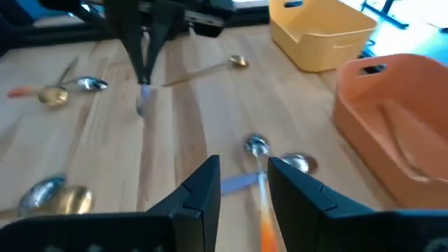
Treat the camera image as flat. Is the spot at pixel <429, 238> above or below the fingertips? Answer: below
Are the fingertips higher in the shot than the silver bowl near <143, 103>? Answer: no
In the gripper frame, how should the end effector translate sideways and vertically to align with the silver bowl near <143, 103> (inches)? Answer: 5.9 inches to the left, 1.6 inches down
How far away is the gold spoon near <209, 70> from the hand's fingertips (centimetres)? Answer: 35.6 centimetres
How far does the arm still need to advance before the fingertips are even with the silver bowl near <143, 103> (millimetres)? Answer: 266 millimetres
